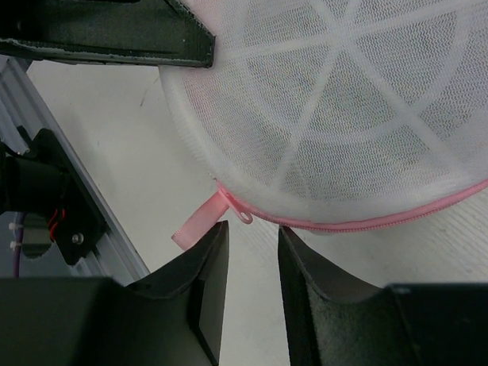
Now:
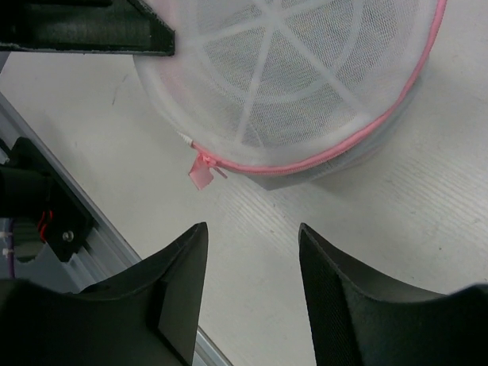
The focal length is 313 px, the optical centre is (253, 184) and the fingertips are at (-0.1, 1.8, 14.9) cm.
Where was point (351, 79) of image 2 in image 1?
[442, 124]
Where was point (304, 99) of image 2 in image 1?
[373, 142]
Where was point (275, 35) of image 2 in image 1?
[342, 57]
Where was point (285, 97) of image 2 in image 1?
[346, 136]
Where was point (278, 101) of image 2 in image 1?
[336, 140]
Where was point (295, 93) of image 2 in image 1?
[360, 133]
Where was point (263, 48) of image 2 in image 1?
[324, 71]
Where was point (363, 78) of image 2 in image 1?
[462, 123]
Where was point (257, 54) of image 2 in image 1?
[315, 78]
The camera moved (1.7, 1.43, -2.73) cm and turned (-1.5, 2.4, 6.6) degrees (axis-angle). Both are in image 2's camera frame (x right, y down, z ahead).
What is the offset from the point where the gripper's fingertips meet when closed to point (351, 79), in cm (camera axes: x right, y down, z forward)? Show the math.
In image 1: (442, 124)
Lens distortion: small
Corrected for the turn = (442, 124) rotated by (1.5, -2.4, -6.6) degrees = (417, 97)
Parallax in x = 417 - 351 = 66 px
Pixels from centre = 417 - 253 = 164 px
Depth = (focal length * move right - pixels from centre * move ahead) / parallax = (313 * 1.7 - 164 * (-2.73)) / 66 = (532.1 - (-447.72)) / 66 = 979.82 / 66 = 14.8 cm
Right of the camera = (x - centre x) * depth / focal length = (351 - 253) * 14.8 / 313 = 4.6 cm
Down from the camera = (y - centre y) * depth / focal length = (79 - 184) * 14.8 / 313 = -5.0 cm
Offset = (right, down, depth) - fingertips = (4.6, -5.0, 14.8) - (-0.1, 1.8, 14.9) = (4.7, -6.8, -0.1) cm
If I closed now, would that point be between the fingertips? no
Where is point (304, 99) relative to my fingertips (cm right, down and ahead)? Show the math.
In image 1: (373, 142)
Lens distortion: small
Corrected for the turn = (373, 142) rotated by (1.5, -2.4, -6.6) degrees = (353, 122)
Parallax in x = 353 - 304 = 49 px
Pixels from centre = 353 - 253 = 100 px
Depth = (focal length * move right - pixels from centre * move ahead) / parallax = (313 * 1.7 - 100 * (-2.73)) / 49 = (532.1 - (-273)) / 49 = 805.1 / 49 = 16.4 cm
Right of the camera = (x - centre x) * depth / focal length = (304 - 253) * 16.4 / 313 = 2.7 cm
Down from the camera = (y - centre y) * depth / focal length = (99 - 184) * 16.4 / 313 = -4.5 cm
Offset = (right, down, depth) - fingertips = (2.7, -4.5, 16.4) - (-0.1, 1.8, 14.9) = (2.8, -6.3, 1.5) cm
If I closed now, would that point be between the fingertips? no
